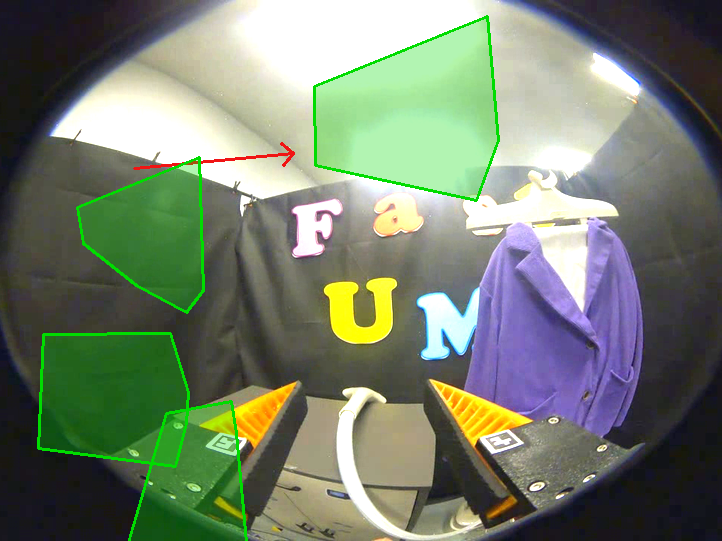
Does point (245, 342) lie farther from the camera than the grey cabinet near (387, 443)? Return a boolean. True
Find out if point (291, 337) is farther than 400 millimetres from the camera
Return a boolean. True
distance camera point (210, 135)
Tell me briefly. Roughly 1316 millimetres.
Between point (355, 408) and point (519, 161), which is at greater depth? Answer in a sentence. I'd go with point (519, 161).
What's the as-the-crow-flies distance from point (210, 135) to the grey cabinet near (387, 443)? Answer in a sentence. I get 2161 millimetres.
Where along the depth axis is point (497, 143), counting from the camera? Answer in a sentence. That's 2263 millimetres.
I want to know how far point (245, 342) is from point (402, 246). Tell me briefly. 906 millimetres
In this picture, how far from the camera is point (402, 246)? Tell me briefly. About 1075 millimetres from the camera.
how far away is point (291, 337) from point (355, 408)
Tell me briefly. Around 711 millimetres, point to point.
